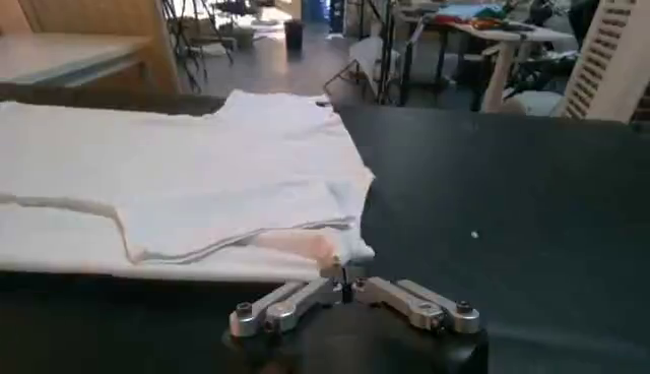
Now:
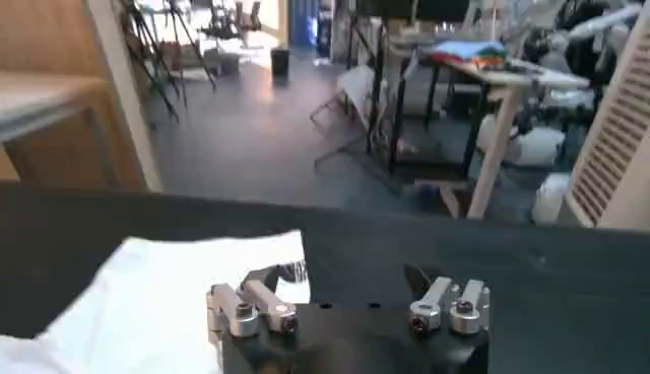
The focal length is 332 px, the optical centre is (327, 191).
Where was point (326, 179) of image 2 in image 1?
hidden
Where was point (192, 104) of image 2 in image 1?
[211, 76]
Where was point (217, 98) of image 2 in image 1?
[234, 70]
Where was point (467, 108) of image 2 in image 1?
[477, 75]
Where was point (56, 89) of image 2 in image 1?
[116, 45]
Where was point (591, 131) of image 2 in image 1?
[570, 79]
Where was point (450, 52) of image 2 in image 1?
[452, 15]
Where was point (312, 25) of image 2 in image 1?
[325, 2]
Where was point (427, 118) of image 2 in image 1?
[436, 88]
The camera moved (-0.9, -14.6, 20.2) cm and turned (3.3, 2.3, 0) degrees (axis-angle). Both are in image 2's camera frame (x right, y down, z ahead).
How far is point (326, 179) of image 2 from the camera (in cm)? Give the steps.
In image 1: hidden, so can't triangulate
Depth by eye ≈ 219.2 cm
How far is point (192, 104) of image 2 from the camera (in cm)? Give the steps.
In image 1: (211, 76)
Lens distortion: small
Corrected for the turn = (211, 76) rotated by (-3.3, -2.3, 0) degrees = (198, 95)
Disparity in y = 95 - 104 = -9 px, too small to triangulate
Depth by eye ≈ 358.3 cm
